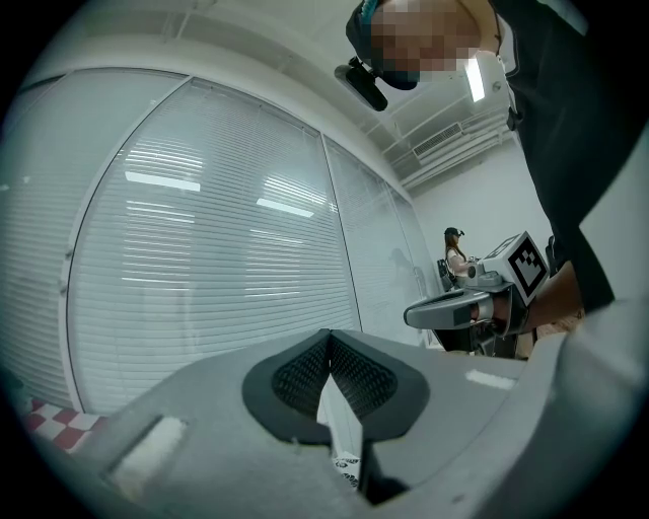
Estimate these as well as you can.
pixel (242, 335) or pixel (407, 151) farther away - Pixel (407, 151)
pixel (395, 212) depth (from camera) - 5.7 feet
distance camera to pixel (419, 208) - 8.5 feet
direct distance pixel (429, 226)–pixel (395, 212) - 4.0 feet
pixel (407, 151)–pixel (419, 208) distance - 3.7 feet
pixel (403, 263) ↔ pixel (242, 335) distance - 4.6 feet
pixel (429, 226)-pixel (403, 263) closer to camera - Pixel (403, 263)
